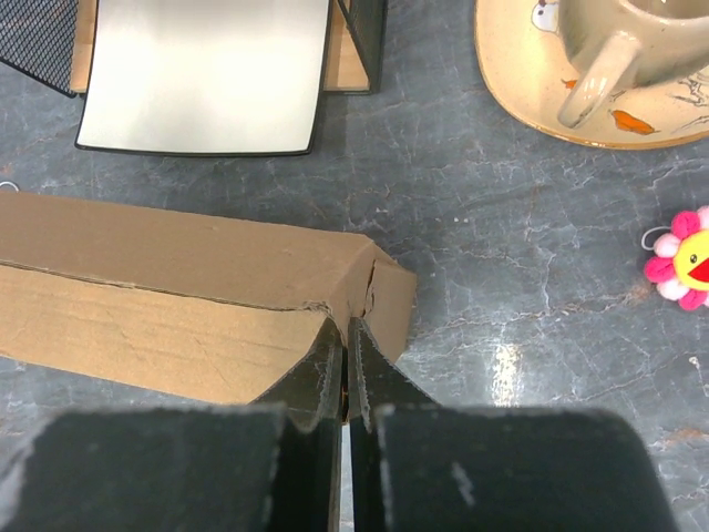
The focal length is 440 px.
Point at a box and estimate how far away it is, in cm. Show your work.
Location: (134, 298)
Edge pixels: (187, 397), (210, 217)
Size in the image = √((210 − 187)² + (397 − 217)²) = 181 px
True size ≈ 7.7 cm
Distance = focal length × true size / size in the image = 440 × 7.7 / 181 = 18.7 cm
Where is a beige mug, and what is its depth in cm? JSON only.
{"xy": [624, 43], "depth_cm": 22.7}
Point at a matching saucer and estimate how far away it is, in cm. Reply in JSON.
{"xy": [527, 72], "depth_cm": 30.8}
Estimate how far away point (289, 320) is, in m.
0.149
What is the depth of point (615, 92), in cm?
29.6
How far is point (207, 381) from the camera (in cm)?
16.9
